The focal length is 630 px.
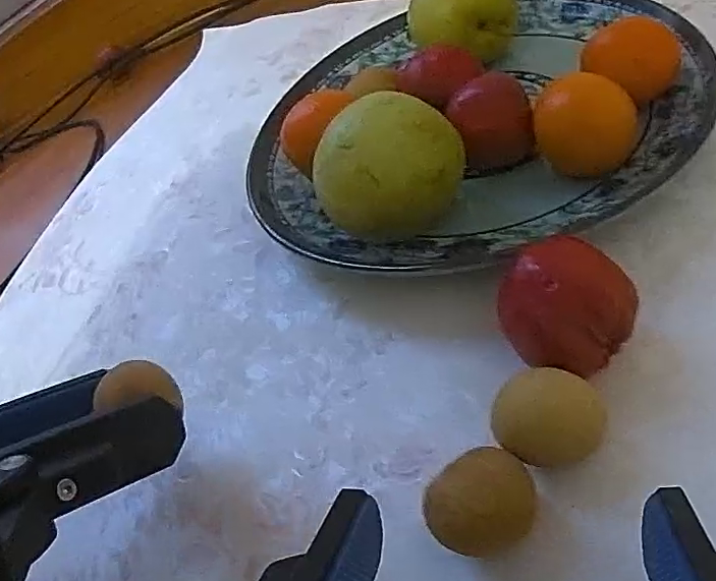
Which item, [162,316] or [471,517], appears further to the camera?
[162,316]

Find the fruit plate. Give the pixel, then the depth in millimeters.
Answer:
[675,166], 155 millimeters

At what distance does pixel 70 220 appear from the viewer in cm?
32.1

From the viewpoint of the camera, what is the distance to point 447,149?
17.6cm

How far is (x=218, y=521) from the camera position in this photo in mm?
167

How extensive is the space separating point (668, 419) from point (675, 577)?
0.185ft

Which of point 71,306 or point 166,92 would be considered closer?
point 71,306

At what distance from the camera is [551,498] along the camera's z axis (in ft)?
0.438

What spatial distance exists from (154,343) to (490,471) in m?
0.146

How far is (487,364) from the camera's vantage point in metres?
0.163

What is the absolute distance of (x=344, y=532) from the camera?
10.4cm

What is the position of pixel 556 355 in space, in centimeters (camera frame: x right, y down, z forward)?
(4.4, 1.5, 13.6)

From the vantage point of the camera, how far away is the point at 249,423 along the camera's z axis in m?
0.183

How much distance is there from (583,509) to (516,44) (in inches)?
7.94

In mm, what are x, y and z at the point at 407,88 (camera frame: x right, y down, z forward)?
(15, -72, 216)

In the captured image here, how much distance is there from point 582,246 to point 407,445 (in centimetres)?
6.6

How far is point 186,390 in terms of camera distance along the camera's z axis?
20.3 centimetres

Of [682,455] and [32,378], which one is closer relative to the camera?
[682,455]
